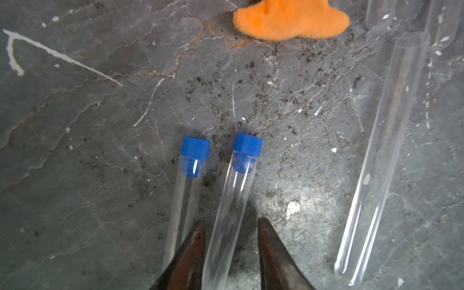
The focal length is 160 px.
[request] What length does the blue stopper near 249,144 have?
[reply] 1.6 centimeters
[request] Find the distance between the blue stopper near 249,144 and the camera.
[reply] 9.3 centimeters
[request] How far away from the viewer does the orange shark toy near 274,19 sit?
[reply] 8.5 centimeters
